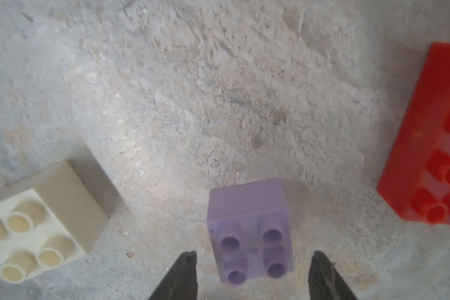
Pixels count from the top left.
(1) From the camera, which is not to the right of the other, the cream square brick @ (33, 224) or the lilac square lego brick @ (248, 232)?
Solution: the cream square brick
(2) Which of the two gets the larger horizontal pixel coordinate, the cream square brick @ (33, 224) or the lilac square lego brick @ (248, 232)?
Solution: the lilac square lego brick
